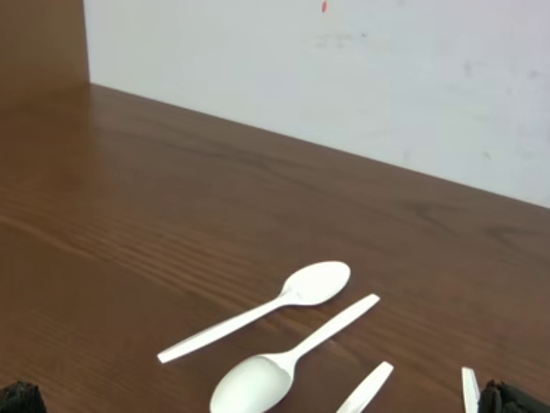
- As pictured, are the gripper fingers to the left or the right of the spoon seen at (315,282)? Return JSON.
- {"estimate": "left"}
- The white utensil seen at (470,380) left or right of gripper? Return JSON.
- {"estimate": "right"}
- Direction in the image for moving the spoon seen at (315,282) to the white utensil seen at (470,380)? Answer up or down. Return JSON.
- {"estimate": "down"}
